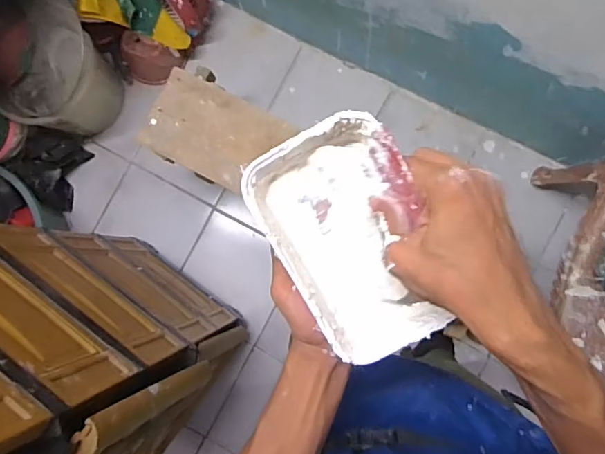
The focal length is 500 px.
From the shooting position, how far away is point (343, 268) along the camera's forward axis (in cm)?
41.6

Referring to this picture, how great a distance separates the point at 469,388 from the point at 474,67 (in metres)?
0.82

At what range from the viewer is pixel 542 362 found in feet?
0.92

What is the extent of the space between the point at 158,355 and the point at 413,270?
2.055 ft

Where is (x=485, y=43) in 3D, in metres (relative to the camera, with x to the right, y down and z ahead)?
(0.377, -0.378, 1.032)

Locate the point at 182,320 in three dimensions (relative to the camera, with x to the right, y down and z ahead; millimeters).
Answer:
(-257, 199, 1071)

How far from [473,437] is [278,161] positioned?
337 mm

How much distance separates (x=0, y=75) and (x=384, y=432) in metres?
1.19

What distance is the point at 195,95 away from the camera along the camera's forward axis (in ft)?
3.33

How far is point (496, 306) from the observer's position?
279 mm

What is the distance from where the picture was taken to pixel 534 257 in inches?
57.33

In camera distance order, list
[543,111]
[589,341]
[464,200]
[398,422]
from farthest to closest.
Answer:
[543,111]
[589,341]
[398,422]
[464,200]

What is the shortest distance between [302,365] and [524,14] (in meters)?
0.80

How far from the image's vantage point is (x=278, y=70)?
4.681 ft

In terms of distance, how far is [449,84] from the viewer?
1292 mm

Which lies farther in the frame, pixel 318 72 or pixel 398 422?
pixel 318 72

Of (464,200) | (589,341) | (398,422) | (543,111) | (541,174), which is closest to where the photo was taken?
(464,200)

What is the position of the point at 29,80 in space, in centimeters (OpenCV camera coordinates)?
(-66.0, -35.3, 121.2)

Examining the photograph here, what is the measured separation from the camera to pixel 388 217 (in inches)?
12.78

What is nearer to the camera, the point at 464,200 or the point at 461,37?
the point at 464,200

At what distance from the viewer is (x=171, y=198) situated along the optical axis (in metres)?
1.49

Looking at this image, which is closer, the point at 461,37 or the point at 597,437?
the point at 597,437

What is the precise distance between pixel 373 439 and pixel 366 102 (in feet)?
3.69
